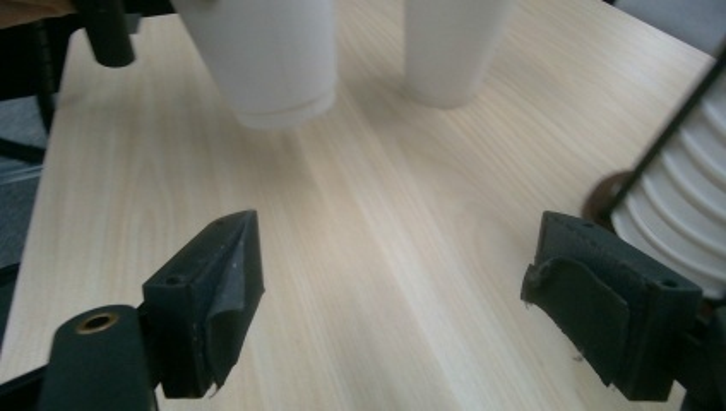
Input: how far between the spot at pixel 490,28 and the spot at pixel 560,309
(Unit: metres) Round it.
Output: 0.23 metres or so.
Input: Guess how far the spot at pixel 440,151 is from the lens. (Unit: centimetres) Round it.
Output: It's 27 centimetres away.
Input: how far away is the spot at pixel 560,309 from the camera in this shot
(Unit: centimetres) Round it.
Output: It's about 9 centimetres away.
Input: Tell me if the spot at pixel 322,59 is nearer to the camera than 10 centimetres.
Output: no
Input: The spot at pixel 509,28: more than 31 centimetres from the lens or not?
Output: yes
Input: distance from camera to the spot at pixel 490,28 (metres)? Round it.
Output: About 0.25 metres.
